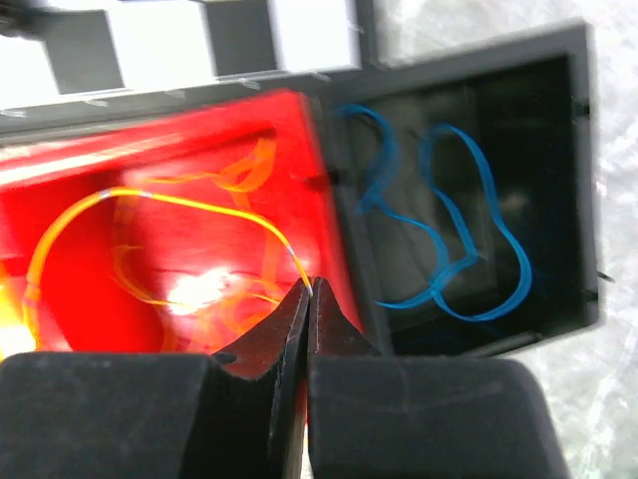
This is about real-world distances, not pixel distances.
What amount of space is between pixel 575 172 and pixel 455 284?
10.8cm

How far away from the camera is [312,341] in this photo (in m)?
0.09

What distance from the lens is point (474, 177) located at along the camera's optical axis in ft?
0.80

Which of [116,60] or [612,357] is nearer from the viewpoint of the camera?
[116,60]

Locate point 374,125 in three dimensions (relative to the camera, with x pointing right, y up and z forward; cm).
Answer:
(2.7, 6.4, 22.4)

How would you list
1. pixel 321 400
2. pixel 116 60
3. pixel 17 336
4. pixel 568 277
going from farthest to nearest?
1. pixel 568 277
2. pixel 116 60
3. pixel 17 336
4. pixel 321 400

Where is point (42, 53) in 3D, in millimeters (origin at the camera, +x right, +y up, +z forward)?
(-125, 81, 170)

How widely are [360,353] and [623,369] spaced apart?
0.34 meters

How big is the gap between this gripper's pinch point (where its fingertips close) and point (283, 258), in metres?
0.08

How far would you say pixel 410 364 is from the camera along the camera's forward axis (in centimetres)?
3.3

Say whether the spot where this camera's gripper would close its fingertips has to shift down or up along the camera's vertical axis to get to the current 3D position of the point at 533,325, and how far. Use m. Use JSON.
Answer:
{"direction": "down", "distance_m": 0.035}

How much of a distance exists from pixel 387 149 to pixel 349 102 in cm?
8.9

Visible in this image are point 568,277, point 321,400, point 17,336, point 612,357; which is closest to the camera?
point 321,400

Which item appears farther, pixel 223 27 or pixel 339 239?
pixel 223 27

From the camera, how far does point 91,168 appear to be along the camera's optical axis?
0.442 feet

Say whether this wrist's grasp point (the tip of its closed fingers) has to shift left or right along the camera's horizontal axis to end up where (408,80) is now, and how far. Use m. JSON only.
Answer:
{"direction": "right", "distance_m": 0.036}

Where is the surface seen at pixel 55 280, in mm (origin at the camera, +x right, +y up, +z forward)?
(-105, -17, 150)

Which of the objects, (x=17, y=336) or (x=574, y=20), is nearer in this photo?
(x=17, y=336)

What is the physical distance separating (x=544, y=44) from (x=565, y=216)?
80 mm

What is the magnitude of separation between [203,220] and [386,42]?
141 millimetres

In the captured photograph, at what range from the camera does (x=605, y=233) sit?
0.912 ft

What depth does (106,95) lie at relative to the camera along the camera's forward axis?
0.18m

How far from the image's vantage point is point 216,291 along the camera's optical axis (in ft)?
0.74

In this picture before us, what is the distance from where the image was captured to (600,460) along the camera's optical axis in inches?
13.15

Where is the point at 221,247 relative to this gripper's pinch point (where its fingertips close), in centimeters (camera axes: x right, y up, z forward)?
(-5.4, 1.2, 7.2)

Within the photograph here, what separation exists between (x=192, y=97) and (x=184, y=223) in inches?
2.60

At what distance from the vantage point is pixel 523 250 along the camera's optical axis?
0.23 m
